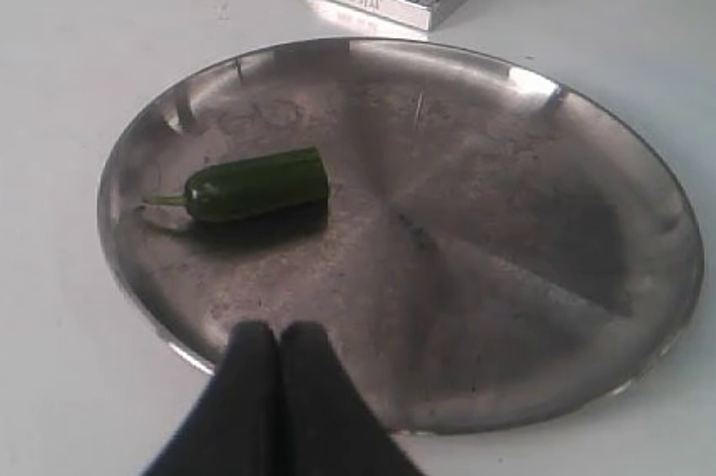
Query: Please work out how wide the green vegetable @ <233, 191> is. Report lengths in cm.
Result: Roughly 2.5 cm.
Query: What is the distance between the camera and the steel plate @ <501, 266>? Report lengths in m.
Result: Roughly 0.344 m.
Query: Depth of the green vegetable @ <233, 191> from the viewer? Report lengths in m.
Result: Roughly 0.353 m.
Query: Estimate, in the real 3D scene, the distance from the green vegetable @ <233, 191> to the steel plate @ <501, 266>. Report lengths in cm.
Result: Roughly 11.7 cm.
